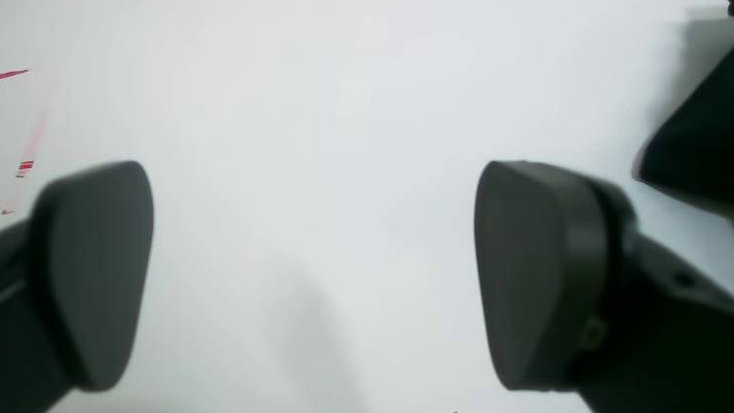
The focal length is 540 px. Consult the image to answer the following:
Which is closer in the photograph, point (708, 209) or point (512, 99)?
point (708, 209)

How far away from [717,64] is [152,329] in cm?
31.7

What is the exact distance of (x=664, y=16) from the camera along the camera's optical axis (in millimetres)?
324

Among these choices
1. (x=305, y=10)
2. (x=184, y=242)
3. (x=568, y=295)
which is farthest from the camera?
(x=305, y=10)

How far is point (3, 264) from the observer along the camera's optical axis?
0.069m

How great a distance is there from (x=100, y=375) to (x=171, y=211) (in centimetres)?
21.7

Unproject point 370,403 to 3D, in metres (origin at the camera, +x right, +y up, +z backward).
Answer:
(0.001, -0.077, -0.205)

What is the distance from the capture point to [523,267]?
3.52 inches

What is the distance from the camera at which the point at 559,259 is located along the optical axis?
0.078 meters

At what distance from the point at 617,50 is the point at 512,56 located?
5.6 cm

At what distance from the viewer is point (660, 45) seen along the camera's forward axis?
30.9cm

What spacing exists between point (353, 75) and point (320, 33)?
2.29 inches

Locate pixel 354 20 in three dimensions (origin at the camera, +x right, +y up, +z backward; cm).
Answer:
(-1.0, 12.9, -37.8)

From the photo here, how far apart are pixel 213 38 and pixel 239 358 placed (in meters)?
0.262

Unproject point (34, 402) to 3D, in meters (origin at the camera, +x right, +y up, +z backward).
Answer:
(-0.049, -0.029, -0.073)

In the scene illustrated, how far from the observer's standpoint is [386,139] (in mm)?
296

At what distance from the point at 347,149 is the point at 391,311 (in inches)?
4.09

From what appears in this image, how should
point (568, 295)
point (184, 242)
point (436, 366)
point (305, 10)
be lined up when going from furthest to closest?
1. point (305, 10)
2. point (184, 242)
3. point (436, 366)
4. point (568, 295)

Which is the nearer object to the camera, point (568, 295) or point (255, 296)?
point (568, 295)

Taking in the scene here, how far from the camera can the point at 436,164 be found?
278 millimetres

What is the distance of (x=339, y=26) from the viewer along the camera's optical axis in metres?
0.375

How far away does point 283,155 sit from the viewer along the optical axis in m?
0.303
